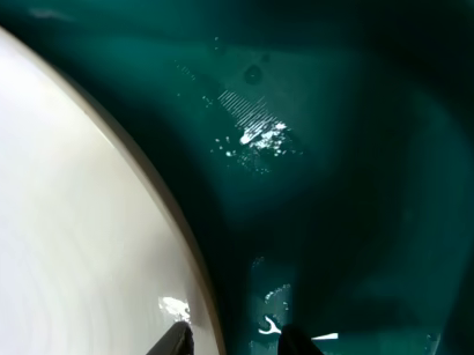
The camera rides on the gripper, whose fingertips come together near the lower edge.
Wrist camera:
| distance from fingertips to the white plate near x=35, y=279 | 6.0 centimetres |
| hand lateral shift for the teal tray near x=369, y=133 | right by 2.9 centimetres |
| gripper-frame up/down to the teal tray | up by 5.2 centimetres |
